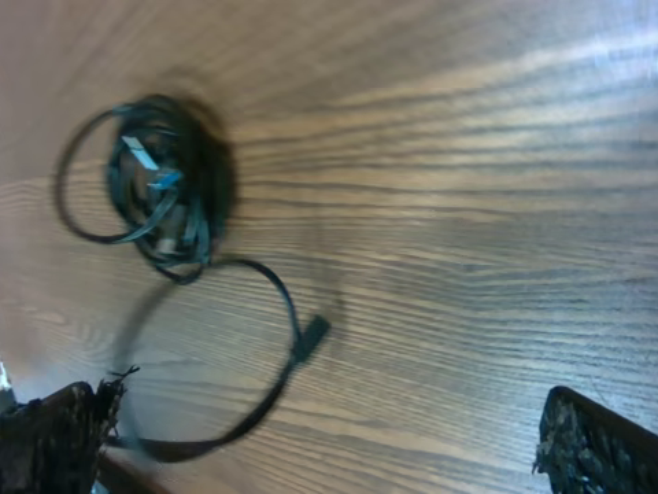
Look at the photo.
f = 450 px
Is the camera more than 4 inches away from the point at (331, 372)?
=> Yes
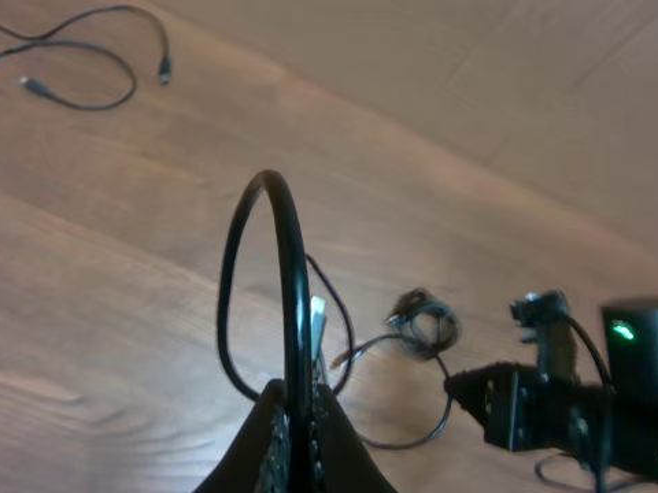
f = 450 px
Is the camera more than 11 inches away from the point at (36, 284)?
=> Yes
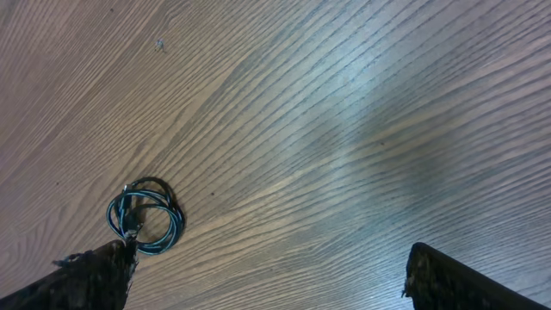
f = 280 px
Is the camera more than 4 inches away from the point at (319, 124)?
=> Yes
